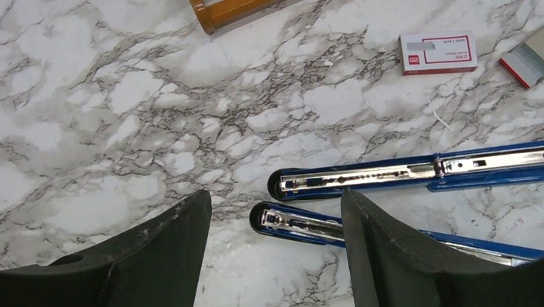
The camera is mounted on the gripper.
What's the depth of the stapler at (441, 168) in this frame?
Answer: 26.4 cm
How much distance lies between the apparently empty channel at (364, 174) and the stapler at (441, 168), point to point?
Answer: 6.4 cm
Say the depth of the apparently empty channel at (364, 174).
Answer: 27.0 cm
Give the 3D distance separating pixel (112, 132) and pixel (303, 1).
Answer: 23.9 cm
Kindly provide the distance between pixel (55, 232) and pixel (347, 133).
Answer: 29.3 cm
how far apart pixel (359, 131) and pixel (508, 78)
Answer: 15.1 cm
